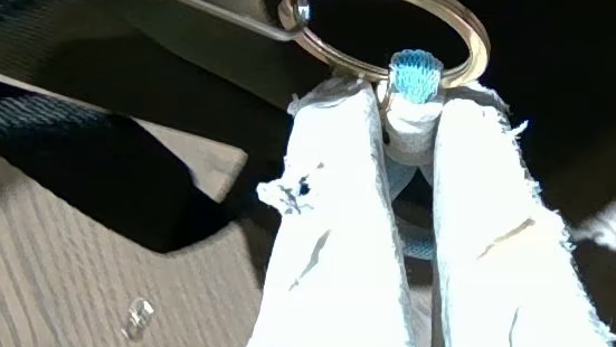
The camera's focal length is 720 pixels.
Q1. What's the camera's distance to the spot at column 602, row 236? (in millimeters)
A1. approx. 213 mm

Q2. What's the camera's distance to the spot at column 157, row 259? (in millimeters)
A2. approx. 297 mm

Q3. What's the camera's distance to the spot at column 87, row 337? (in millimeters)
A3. approx. 307 mm

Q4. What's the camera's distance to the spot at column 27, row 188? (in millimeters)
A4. approx. 340 mm

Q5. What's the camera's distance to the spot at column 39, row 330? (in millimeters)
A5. approx. 321 mm

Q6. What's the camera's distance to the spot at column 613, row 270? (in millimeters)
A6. approx. 210 mm

